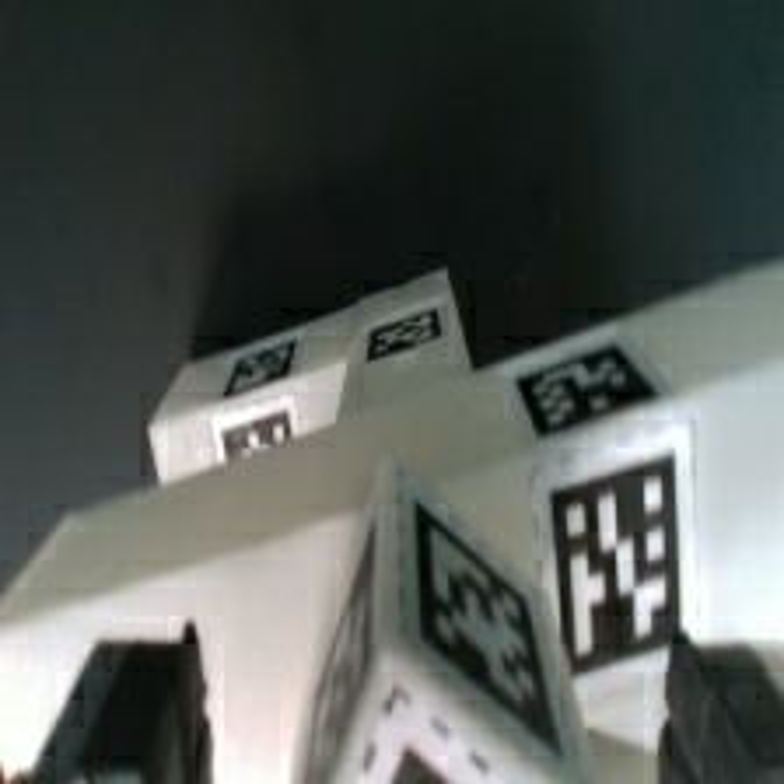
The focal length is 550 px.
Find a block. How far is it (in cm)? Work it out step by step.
Pixel: (411, 337)
Endpoints: (352, 356), (461, 319)
Apparent size = √((461 - 352)² + (356 - 319)²) = 115 px
True size ≈ 3.0 cm
Distance = focal length × true size / apparent size = 550 × 3.0 / 115 = 14.3 cm
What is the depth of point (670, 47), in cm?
17.2
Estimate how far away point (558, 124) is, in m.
0.176
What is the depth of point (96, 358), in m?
0.189
